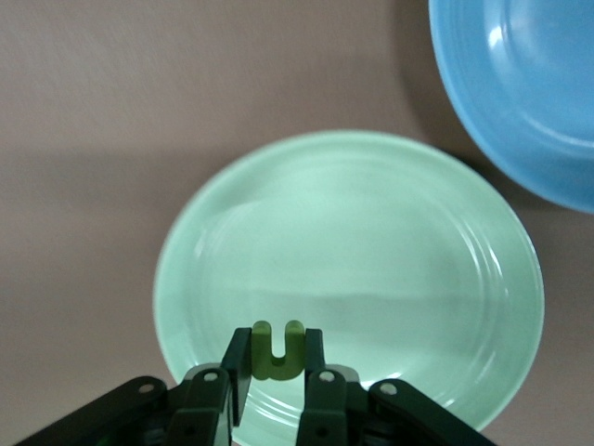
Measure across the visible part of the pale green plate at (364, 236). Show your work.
Physical span ~ 18.3 cm
Edge pixels: (167, 239), (542, 298)
Span in pixels = sqrt((542 - 167)**2 + (298 - 239)**2) = 380 px
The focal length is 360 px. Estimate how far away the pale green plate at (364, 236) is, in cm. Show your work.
Distance from the camera = focal length * physical span / span in pixels = 360 * 18.3 / 380 = 17.3 cm
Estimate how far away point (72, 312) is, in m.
0.226
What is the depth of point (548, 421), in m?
0.225
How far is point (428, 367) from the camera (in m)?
0.213
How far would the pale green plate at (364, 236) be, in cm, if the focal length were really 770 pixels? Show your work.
Distance from the camera = focal length * physical span / span in pixels = 770 * 18.3 / 380 = 37.1 cm
